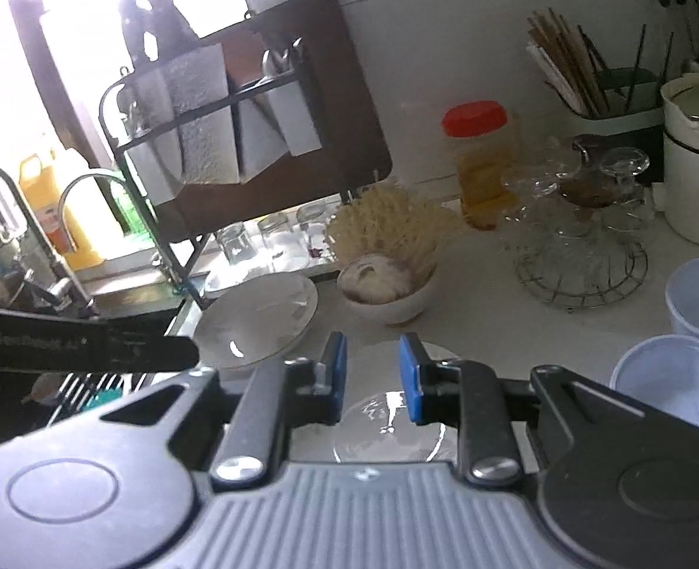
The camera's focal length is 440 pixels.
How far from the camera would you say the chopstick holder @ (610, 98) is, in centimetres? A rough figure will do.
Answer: About 50 centimetres.
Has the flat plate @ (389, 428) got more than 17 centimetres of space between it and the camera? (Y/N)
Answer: Y
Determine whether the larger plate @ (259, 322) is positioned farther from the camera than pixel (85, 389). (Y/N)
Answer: N
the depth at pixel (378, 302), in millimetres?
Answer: Close to 465 millimetres.
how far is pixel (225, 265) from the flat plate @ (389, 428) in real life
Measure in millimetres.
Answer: Around 454 millimetres, point to point.
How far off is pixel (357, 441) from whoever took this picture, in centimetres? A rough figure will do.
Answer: 40 centimetres, roughly.
